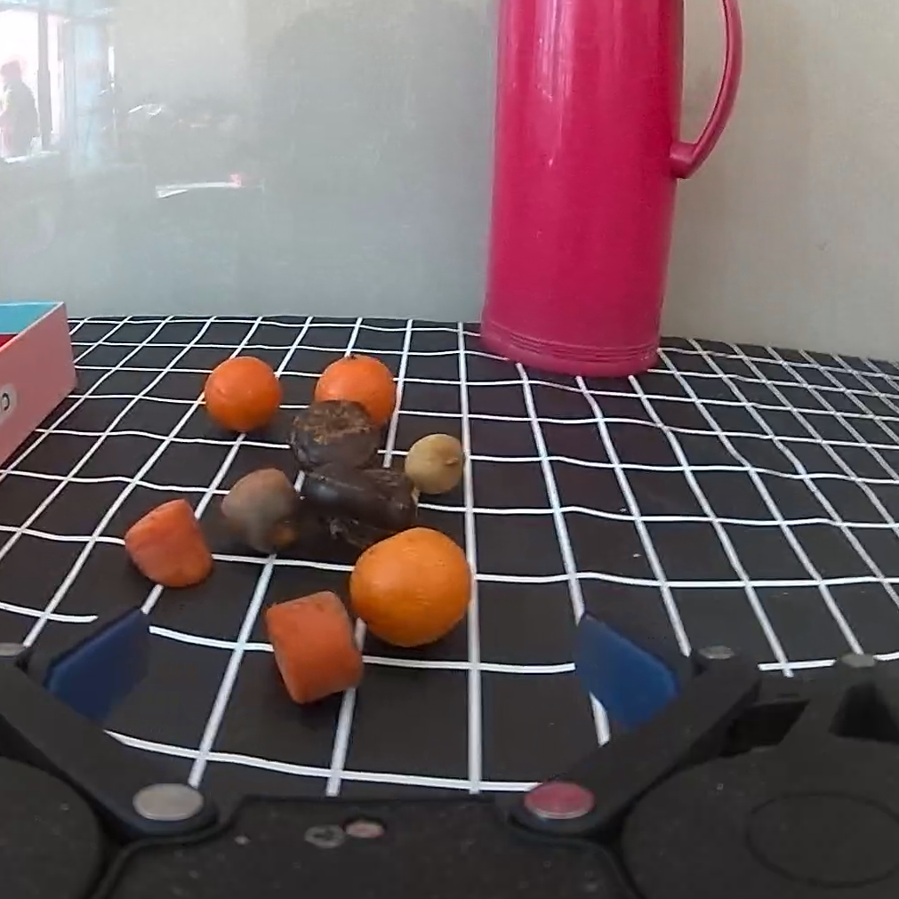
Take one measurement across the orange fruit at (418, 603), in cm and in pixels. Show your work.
Actual size ≈ 3.5 cm
Endpoints: (390, 538), (434, 640)
Size in the image = sqrt((434 - 390)^2 + (640 - 538)^2) = 111 px
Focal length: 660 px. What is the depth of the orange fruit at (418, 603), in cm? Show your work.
Distance = focal length * actual size / size in the image = 660 * 3.5 / 111 = 20.8 cm
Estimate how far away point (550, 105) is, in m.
0.361
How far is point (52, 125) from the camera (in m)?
0.491
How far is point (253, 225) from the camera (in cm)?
52.2
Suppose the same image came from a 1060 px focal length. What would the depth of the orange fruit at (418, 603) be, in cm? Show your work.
Distance = focal length * actual size / size in the image = 1060 * 3.5 / 111 = 33.4 cm
